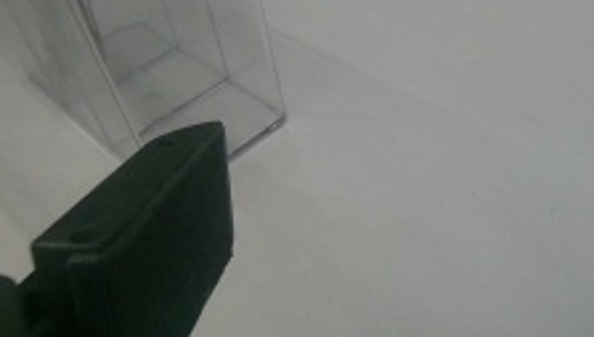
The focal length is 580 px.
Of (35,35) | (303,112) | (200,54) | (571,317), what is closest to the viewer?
(571,317)

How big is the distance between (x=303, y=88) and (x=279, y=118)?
0.080ft

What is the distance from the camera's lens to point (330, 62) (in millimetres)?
271

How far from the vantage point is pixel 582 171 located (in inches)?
7.92

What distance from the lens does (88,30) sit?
0.17 meters

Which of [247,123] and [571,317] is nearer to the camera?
[571,317]

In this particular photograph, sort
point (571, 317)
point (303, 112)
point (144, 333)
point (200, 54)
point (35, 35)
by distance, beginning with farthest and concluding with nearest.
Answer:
point (303, 112)
point (35, 35)
point (200, 54)
point (571, 317)
point (144, 333)

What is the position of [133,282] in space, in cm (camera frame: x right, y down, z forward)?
(-1.8, 1.2, 6.9)

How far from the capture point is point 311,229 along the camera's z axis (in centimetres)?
20.4

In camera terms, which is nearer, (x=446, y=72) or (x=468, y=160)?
(x=468, y=160)

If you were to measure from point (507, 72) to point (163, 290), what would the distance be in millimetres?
212

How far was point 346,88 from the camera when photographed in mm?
256

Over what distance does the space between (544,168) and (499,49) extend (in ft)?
0.26

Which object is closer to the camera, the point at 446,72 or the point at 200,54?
the point at 200,54

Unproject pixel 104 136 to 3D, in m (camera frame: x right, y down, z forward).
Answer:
(-0.075, -0.013, 0.242)

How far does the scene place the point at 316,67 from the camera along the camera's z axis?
0.27 m

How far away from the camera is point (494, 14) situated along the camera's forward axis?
281mm

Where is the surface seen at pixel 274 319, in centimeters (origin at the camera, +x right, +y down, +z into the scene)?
(-0.6, 4.6, 18.3)

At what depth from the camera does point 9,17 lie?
24.1 cm

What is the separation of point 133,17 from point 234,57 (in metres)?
0.04

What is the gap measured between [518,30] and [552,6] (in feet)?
0.10

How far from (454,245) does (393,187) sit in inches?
1.32

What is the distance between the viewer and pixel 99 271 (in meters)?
0.06
